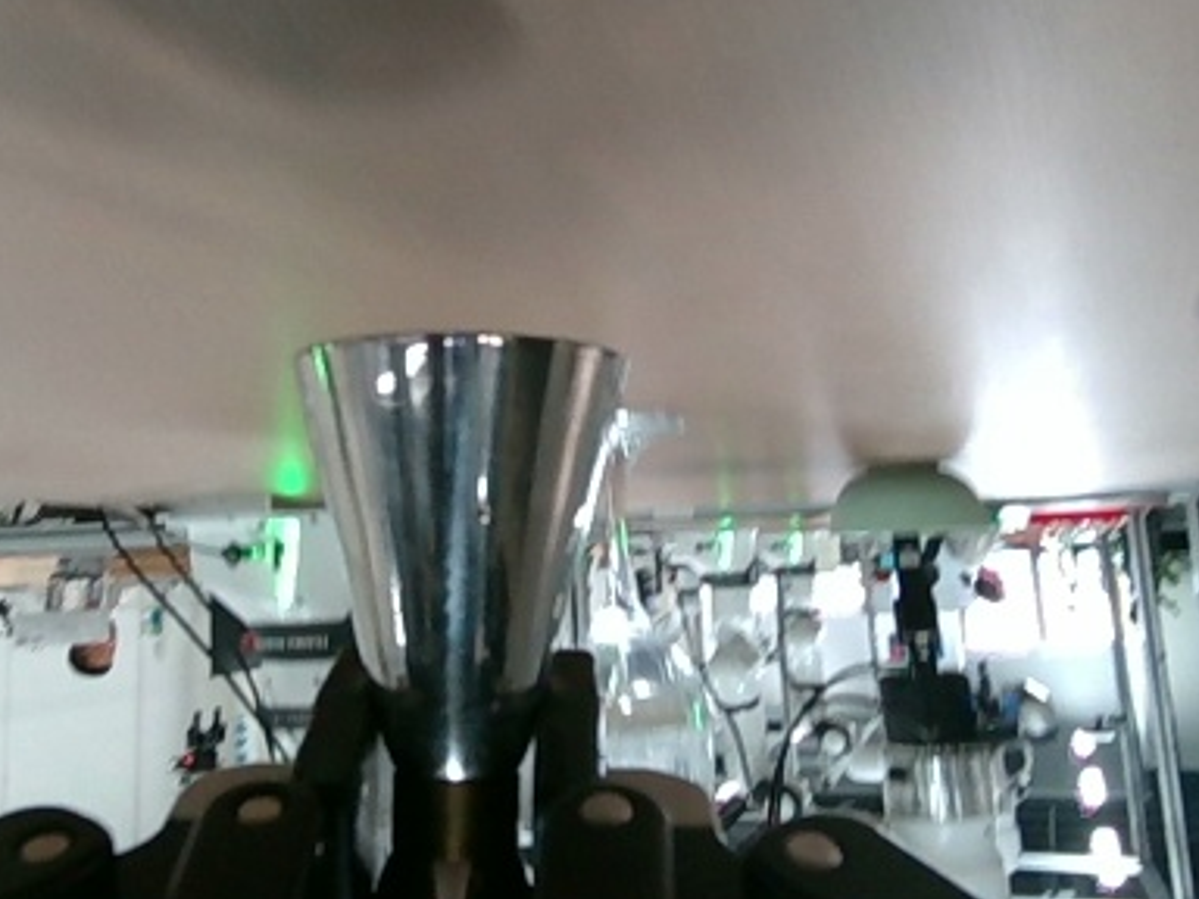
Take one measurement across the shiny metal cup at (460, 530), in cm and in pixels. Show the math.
Actual span ≈ 5.0 cm
Edges: (460, 335), (460, 781)
Span in pixels = 781 - 335 = 446 px
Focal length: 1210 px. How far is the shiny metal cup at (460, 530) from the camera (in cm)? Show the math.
Depth = focal length · actual span / span in pixels = 1210 · 5.0 / 446 = 13.6 cm
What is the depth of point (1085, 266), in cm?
27.4
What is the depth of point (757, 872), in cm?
11.0
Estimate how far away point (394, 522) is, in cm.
13.3
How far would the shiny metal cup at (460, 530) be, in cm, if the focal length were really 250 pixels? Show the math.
Depth = focal length · actual span / span in pixels = 250 · 5.0 / 446 = 2.8 cm
